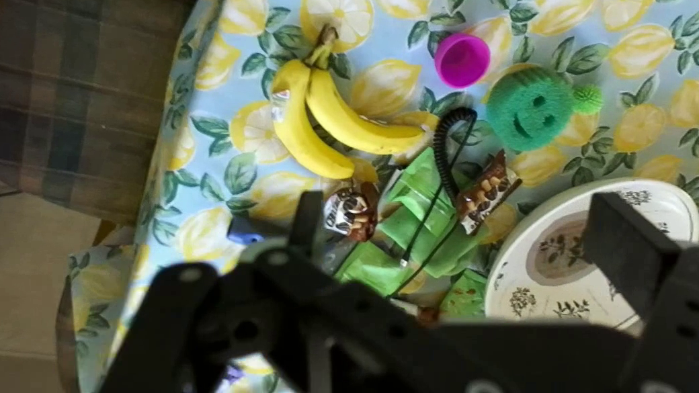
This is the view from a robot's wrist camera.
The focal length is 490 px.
Find the true width of the green sponge located at (x=529, y=103). [cm]
9.4 cm
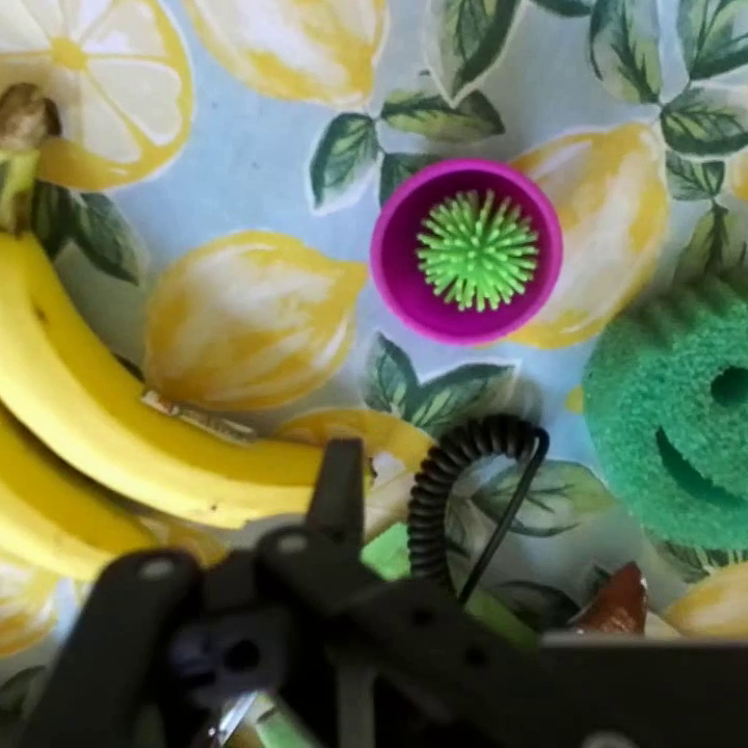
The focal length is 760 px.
Find the true width of the small green spiky ball located at (x=477, y=242). [cm]
3.9 cm
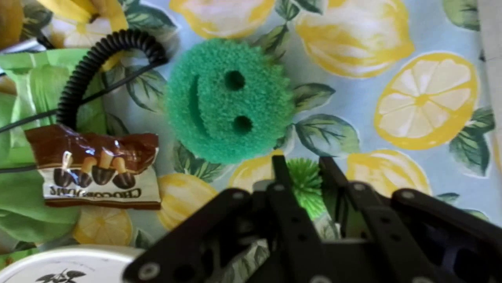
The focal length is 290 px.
Find the true width of the round green smiley sponge located at (x=229, y=97). [cm]
9.8 cm
